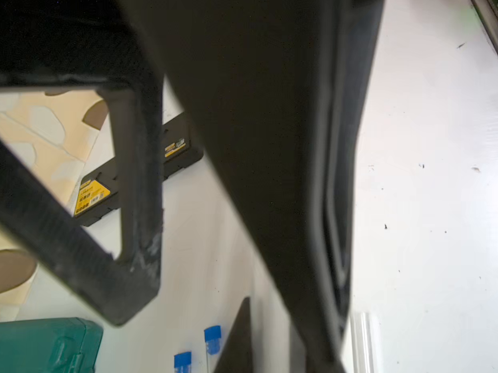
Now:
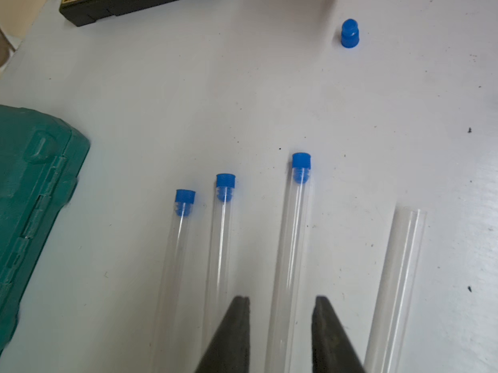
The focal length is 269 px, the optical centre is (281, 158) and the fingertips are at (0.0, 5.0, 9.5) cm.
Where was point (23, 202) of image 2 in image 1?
out of view
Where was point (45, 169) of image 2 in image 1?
[66, 371]
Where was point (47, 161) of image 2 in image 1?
[67, 364]
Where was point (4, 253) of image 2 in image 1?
out of view
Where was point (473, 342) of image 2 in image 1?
out of view
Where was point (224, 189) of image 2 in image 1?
[213, 342]
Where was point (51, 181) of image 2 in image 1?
out of view
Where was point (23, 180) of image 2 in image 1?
out of view
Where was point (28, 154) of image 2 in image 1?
[51, 363]
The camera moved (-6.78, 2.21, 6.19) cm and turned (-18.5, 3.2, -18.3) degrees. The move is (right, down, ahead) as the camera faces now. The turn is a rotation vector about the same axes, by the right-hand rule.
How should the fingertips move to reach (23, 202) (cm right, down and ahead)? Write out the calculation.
In image 1: out of view, so can't triangulate
Estimated depth ≈ 23.1 cm
Right of the camera ≈ -22.3 cm
Down from the camera ≈ 3.5 cm
From the fingertips = (right, down, depth) − fingertips = (-22.3, 3.5, 23.1) − (0.0, 5.0, 9.5) = (-22.3, -1.5, 13.6) cm
If I closed now, would that point be between the fingertips? no
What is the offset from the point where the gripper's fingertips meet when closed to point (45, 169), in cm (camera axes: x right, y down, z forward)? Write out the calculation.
In image 1: (66, 371)
Lens distortion: small, but non-square pixels can throw off triangulation
Estimated depth ≈ 24.2 cm
Right of the camera = (x − centre x) × depth / focal length = (45 − 281) × 24.2 / 269 = -21.2 cm
Down from the camera = (y − centre y) × depth / focal length = (169 − 158) × 24.2 / 269 = 1.0 cm
From the fingertips = (right, down, depth) − fingertips = (-21.2, 1.0, 24.2) − (0.0, 5.0, 9.5) = (-21.2, -4.0, 14.7) cm
If I closed now, would that point be between the fingertips? no
